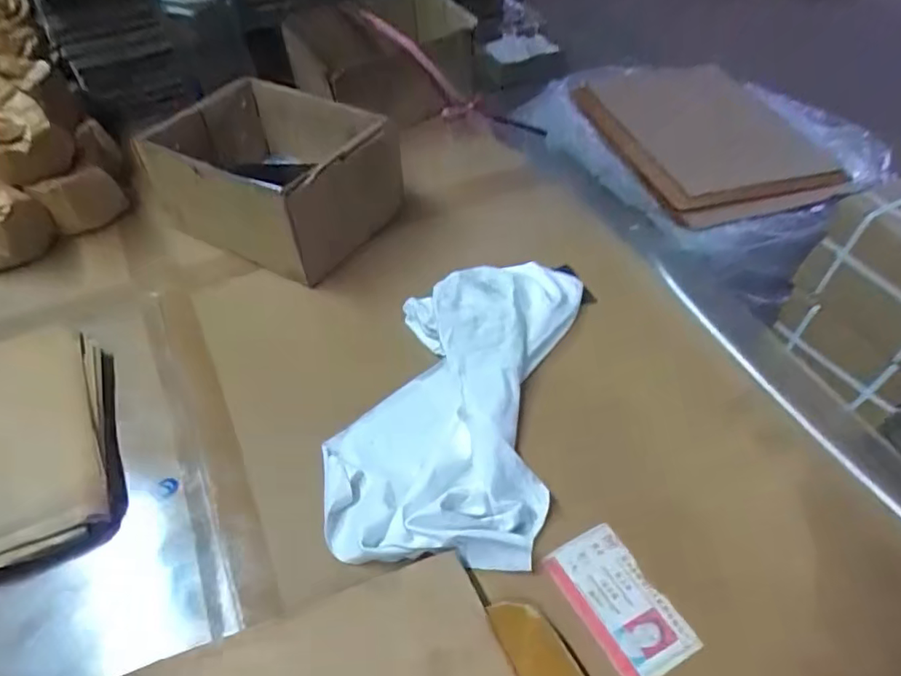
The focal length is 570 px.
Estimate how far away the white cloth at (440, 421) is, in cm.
43.6
